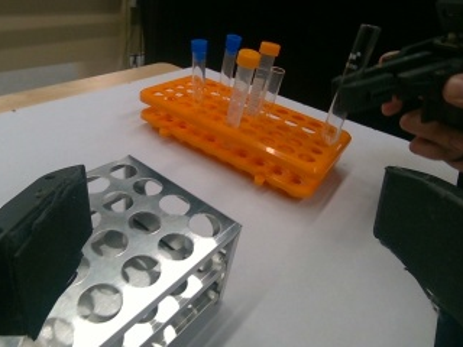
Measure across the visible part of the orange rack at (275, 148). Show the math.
Physical size: about 23.8 cm
Opposite edges: (140, 96), (330, 167)
Size in pixels = sqrt((330 - 140)^2 + (167 - 96)^2) = 203 px
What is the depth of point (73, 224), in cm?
8.2
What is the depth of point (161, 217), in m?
0.180
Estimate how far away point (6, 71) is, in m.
1.475
